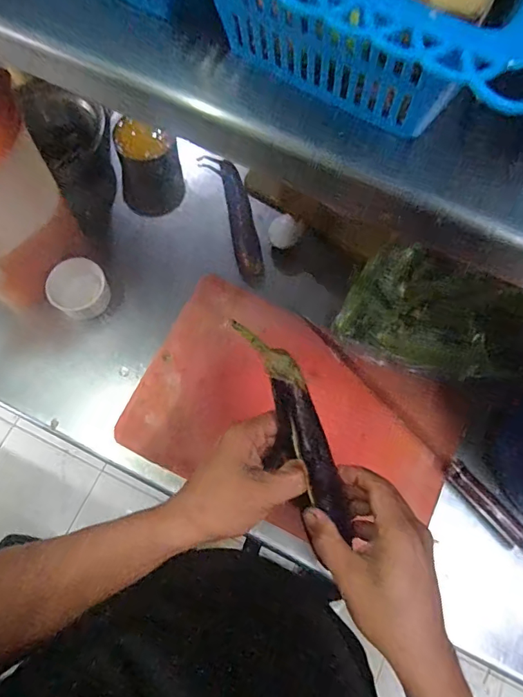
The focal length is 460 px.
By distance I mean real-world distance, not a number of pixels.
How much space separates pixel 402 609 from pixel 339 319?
0.317m

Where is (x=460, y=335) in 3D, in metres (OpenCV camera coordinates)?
(0.215, -0.014, 0.492)

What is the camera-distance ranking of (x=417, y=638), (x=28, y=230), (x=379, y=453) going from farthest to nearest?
(x=379, y=453) > (x=28, y=230) > (x=417, y=638)

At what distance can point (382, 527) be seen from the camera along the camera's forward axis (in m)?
0.316

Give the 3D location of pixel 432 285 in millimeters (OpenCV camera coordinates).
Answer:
(187, -69, 499)

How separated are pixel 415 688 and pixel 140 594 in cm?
20.2

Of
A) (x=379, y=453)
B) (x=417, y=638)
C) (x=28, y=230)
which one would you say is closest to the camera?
(x=417, y=638)

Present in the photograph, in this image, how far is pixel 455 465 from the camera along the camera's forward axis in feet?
1.606

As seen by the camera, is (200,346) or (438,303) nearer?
(438,303)

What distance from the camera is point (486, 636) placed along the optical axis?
52.4cm

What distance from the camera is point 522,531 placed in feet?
1.536

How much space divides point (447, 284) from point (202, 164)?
36.4 centimetres

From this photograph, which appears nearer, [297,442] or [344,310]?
[297,442]

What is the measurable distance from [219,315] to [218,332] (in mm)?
24

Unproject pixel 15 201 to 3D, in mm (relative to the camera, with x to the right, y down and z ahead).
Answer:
(-243, -145, 452)

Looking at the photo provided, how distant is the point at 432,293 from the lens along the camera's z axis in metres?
0.500

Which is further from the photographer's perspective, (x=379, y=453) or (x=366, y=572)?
(x=379, y=453)

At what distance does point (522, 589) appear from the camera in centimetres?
50.6

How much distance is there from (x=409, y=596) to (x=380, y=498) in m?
0.064

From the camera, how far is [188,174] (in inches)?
25.21

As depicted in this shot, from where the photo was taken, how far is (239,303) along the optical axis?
1.944 ft

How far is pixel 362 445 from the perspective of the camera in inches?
22.25

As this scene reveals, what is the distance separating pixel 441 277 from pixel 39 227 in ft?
1.435
